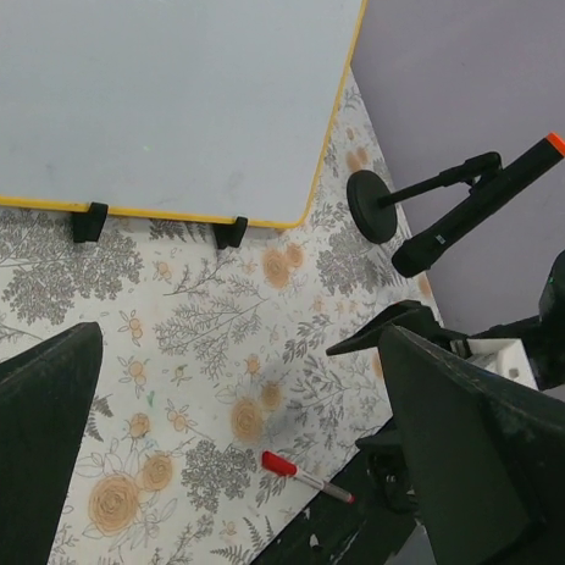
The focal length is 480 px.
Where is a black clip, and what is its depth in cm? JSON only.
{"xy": [86, 223], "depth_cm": 36.0}
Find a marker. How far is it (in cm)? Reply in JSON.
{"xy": [272, 461], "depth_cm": 45.4}
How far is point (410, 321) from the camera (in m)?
0.36
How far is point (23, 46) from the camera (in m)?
0.29
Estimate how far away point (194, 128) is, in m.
0.40
